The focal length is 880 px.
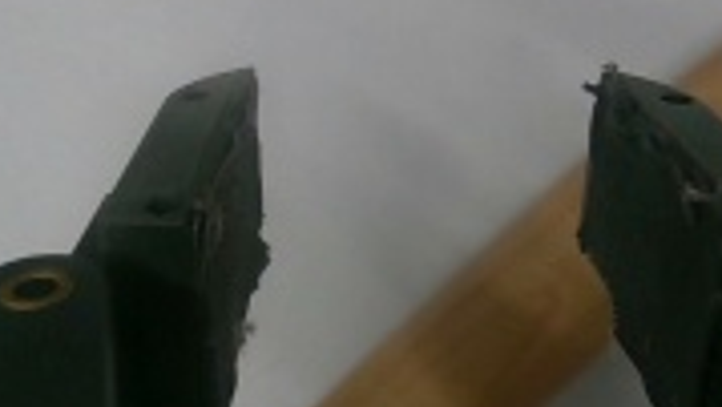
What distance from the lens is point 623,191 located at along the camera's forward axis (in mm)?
93

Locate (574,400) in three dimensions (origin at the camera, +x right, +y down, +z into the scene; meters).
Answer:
(0.033, 0.030, 0.143)

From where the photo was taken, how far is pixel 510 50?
0.534ft

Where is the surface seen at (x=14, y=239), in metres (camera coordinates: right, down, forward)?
(-0.067, 0.007, 0.168)

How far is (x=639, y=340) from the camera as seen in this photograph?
90 mm

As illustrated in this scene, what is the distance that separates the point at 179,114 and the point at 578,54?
0.300ft

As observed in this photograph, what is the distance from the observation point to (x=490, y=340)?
0.13m

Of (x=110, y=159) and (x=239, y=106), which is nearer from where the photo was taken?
(x=239, y=106)

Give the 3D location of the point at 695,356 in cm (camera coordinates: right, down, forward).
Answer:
(2.8, 1.3, 7.7)

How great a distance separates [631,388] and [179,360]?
0.09m

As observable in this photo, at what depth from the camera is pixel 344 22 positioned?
0.17 metres

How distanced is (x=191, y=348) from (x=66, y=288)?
12 mm

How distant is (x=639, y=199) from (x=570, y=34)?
7.9 cm

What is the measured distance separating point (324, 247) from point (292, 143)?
21 millimetres

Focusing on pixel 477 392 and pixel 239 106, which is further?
pixel 477 392

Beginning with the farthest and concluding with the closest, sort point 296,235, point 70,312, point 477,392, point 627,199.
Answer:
point 296,235
point 477,392
point 627,199
point 70,312

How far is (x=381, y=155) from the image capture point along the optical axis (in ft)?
0.53

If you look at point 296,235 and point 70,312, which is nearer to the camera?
point 70,312

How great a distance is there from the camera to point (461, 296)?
131 millimetres

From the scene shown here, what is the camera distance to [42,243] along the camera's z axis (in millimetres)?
167

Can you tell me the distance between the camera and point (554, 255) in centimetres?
13.0

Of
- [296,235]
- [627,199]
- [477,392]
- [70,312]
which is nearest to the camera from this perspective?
[70,312]

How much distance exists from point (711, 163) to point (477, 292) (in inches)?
2.22
